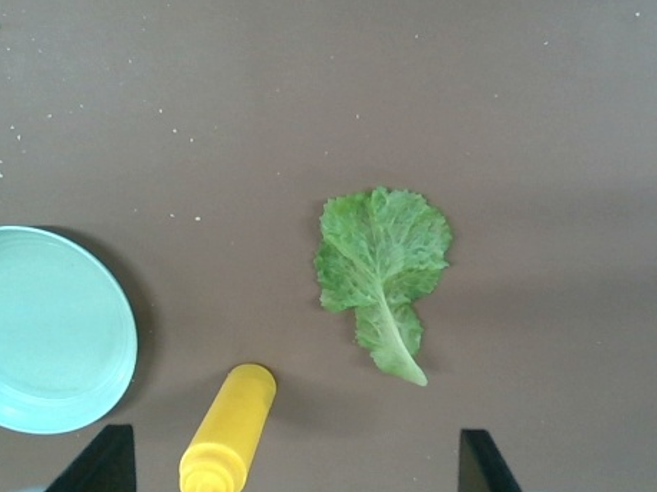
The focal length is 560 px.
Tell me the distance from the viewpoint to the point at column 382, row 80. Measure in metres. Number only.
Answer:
0.446
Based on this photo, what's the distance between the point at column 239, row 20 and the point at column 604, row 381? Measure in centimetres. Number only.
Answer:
44.4
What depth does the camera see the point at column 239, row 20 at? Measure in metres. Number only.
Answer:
0.442
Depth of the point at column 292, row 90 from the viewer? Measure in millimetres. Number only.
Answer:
453
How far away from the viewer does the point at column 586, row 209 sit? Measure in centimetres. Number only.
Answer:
45.8
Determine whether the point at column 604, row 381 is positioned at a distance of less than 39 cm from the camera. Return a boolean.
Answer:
false
